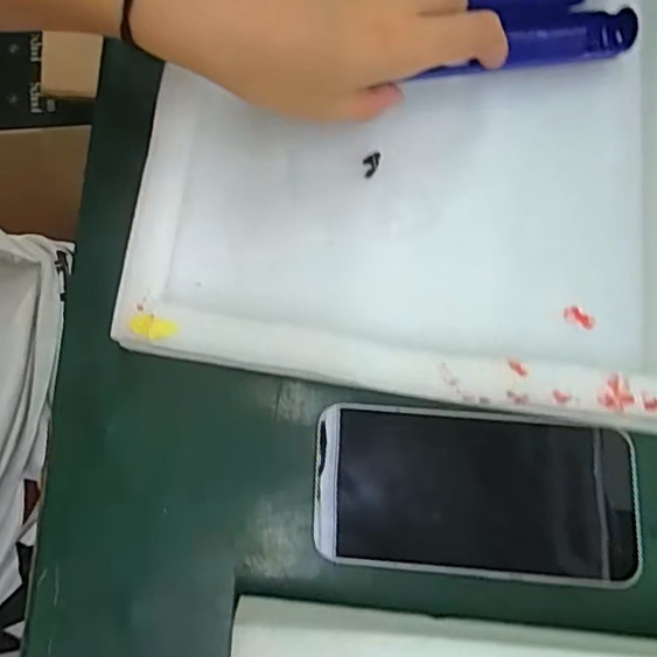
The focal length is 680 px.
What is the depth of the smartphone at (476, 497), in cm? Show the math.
Edges: (315, 480), (637, 512)
Physical size across the line of sight ≈ 16.3 cm
Size in the image = √((637 − 315)² + (512 − 480)²) = 324 px
Distance from the camera = focal length × physical size / size in the image = 680 × 16.3 / 324 = 34.2 cm
